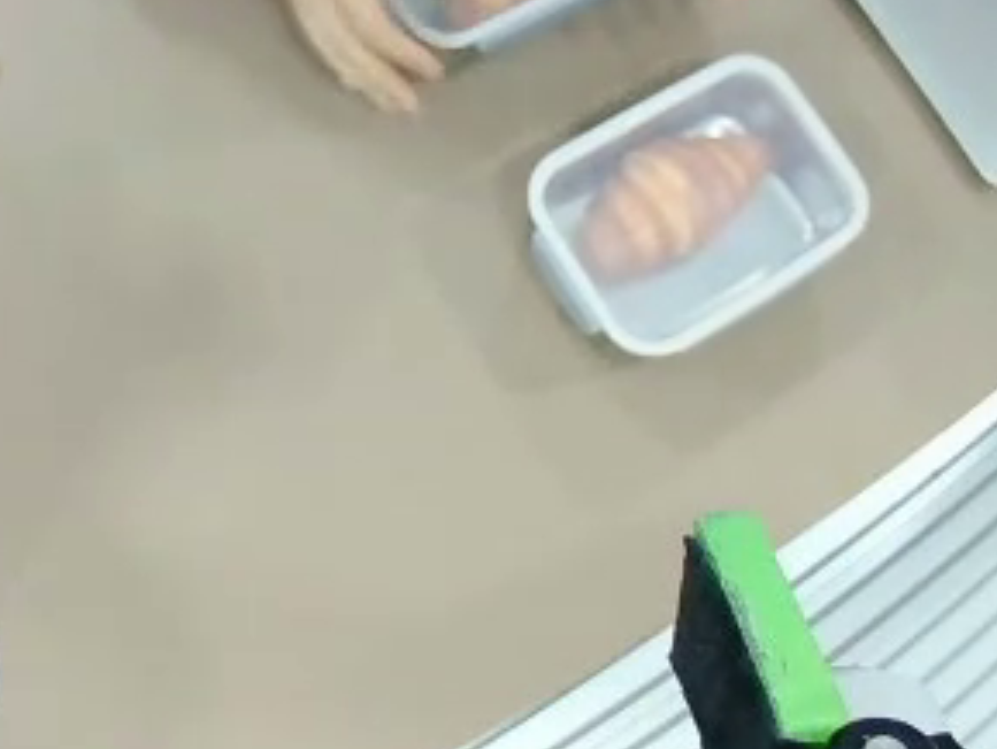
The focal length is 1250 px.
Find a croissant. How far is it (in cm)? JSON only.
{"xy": [674, 191], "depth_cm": 71.8}
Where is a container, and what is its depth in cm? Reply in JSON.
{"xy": [805, 212], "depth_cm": 75.1}
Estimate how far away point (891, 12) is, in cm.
81.9
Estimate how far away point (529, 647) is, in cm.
66.5
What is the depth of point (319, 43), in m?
0.721
